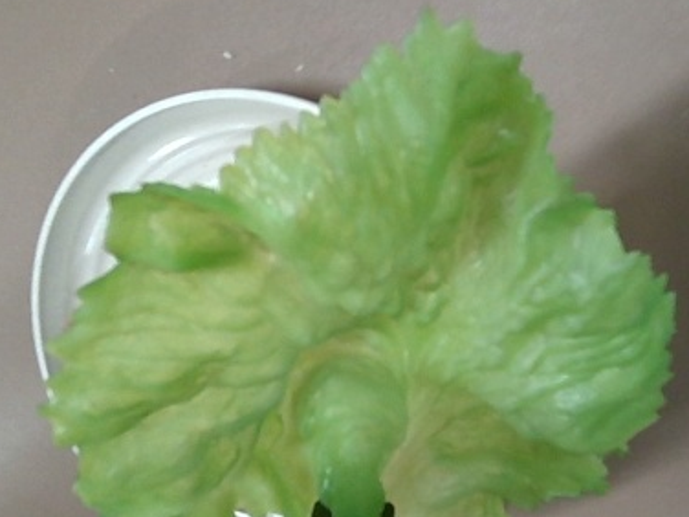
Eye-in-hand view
### How far away from the viewer does the beige plate at (x=61, y=248) sit?
~29.9 cm

### How far would I have to move to get from point (x=444, y=292) to point (x=6, y=407) in a straight line?
~29.1 cm

### checking depth order, point (x=389, y=371) or point (x=6, y=407) nearer the camera?
point (x=389, y=371)

### what is distance of the lettuce at (x=363, y=319) to the camera
~16.3 cm

### what depth is point (x=594, y=490) at
~16.5 cm

### Looking at this photo, what's the depth of point (x=365, y=197)?
~15.2 cm

### How far away does point (x=63, y=217) sit from the point where this was shot?
~29.3 cm

